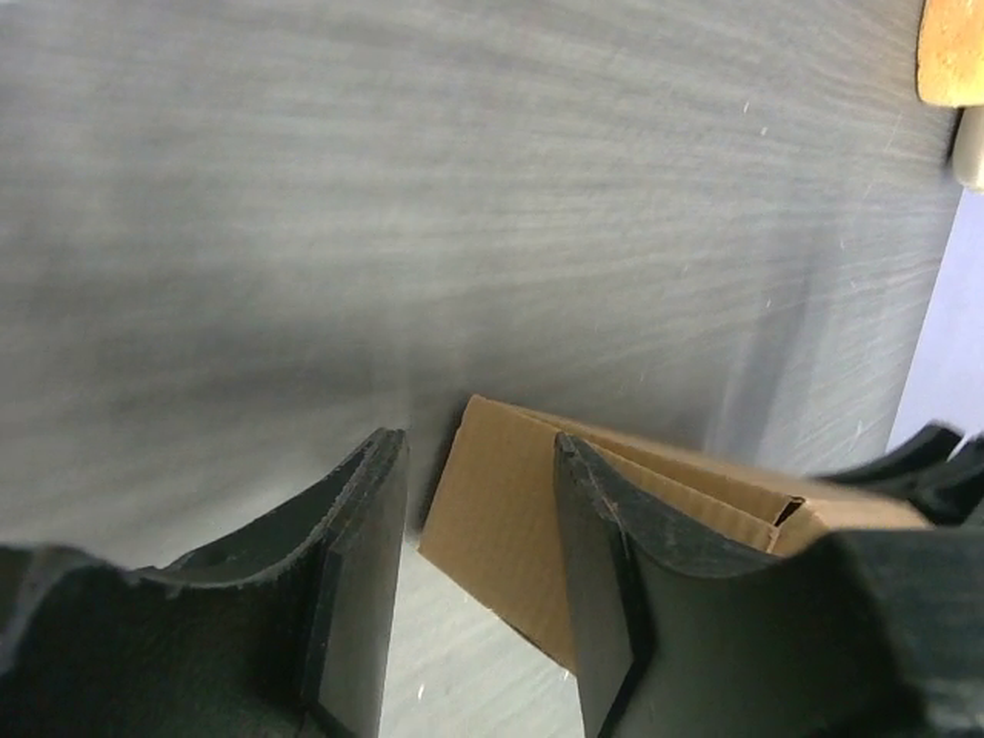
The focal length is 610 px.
* **lens-to-cardboard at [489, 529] distance:** 168 mm
* **the cardboard left/right from fingers:** 2 mm to the right
